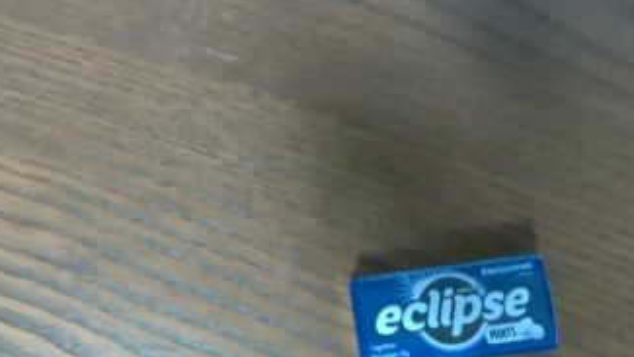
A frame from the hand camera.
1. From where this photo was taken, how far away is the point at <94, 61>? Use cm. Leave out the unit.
28.8
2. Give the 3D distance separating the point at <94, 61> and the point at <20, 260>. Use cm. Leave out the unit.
9.6
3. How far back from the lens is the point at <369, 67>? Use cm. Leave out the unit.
29.6
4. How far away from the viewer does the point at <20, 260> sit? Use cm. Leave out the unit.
26.4
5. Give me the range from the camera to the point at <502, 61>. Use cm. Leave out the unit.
30.1
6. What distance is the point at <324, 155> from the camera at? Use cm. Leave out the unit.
28.5
